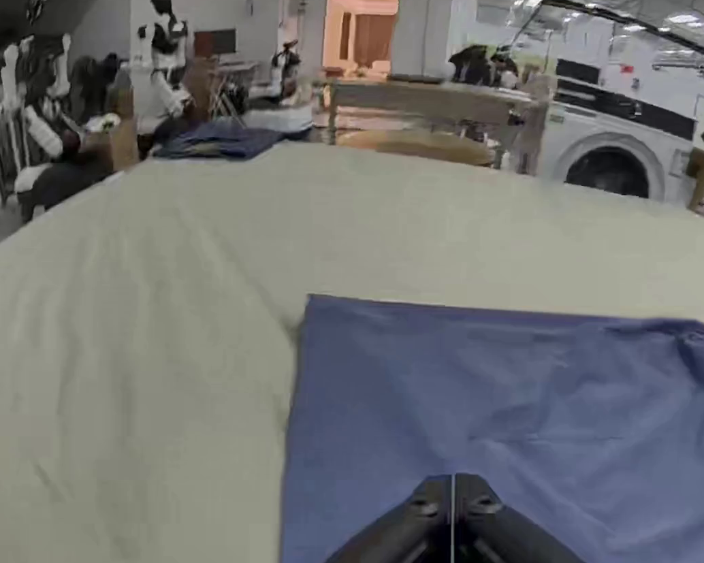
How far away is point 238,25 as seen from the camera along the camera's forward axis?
16.297 ft

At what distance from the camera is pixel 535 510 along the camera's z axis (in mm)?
187

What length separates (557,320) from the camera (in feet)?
1.095

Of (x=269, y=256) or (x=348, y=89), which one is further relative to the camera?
(x=348, y=89)

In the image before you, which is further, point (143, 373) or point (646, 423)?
point (143, 373)

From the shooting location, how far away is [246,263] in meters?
0.445

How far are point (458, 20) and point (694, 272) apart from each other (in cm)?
661.4

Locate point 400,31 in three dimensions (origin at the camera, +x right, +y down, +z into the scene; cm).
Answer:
(53.4, -388.3, 523.7)

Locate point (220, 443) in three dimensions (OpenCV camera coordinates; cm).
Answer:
(-9.4, 10.6, 24.4)

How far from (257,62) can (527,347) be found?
606.8 centimetres

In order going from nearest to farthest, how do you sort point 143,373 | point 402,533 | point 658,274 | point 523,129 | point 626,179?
point 402,533
point 143,373
point 658,274
point 626,179
point 523,129

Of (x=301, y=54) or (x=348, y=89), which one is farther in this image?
(x=301, y=54)

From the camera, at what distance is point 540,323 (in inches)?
12.99

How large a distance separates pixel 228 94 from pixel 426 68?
3.125 m

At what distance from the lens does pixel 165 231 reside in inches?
20.65

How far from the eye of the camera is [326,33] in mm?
5552

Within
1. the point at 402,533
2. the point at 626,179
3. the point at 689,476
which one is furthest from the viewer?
the point at 626,179

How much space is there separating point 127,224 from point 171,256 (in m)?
0.165

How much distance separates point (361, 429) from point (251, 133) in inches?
36.15

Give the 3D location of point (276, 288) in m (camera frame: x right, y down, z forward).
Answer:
(-0.079, 0.006, 0.403)

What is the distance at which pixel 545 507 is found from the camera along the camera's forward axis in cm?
18.8

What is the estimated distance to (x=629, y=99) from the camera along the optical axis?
1.000 meters

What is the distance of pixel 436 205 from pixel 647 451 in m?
0.499
